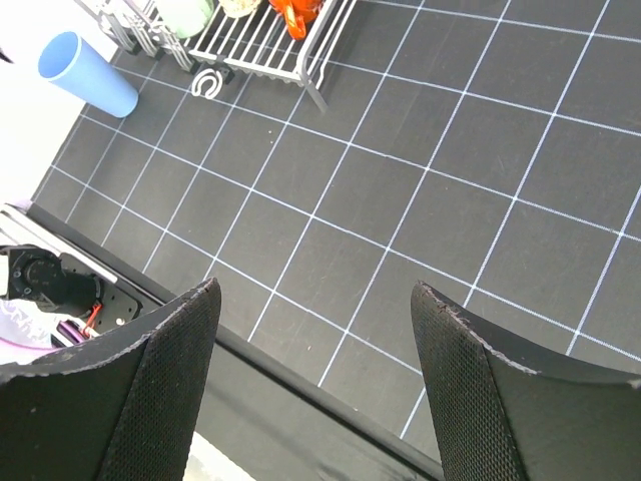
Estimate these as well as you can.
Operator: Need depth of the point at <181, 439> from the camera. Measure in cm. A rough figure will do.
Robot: 11 centimeters
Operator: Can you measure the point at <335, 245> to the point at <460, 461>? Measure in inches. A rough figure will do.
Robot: 16 inches
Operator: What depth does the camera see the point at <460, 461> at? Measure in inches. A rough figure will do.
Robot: 4 inches
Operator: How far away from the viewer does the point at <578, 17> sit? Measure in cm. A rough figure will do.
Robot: 46 centimeters
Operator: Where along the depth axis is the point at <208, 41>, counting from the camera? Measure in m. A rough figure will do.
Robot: 0.62 meters
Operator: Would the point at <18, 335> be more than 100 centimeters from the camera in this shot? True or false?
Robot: False
